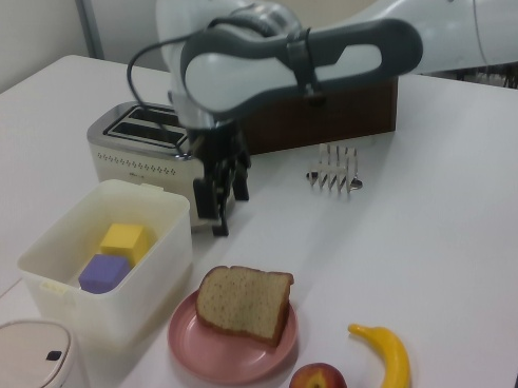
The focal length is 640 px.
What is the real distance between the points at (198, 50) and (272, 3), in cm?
13.4
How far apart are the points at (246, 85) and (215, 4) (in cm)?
14.1
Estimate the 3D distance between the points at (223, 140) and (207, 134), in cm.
2.3
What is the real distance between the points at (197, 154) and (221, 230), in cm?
11.1
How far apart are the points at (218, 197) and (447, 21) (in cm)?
39.9
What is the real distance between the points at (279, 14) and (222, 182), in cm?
25.1
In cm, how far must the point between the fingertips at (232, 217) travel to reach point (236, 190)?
4.8
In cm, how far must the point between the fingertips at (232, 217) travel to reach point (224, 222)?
5.7
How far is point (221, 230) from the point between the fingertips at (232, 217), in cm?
5.8
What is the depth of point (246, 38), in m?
0.666
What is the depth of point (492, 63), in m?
0.626
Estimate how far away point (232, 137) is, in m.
0.842
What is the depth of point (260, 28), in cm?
70.1
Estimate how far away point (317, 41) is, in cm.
62.1
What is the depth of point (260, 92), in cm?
66.1
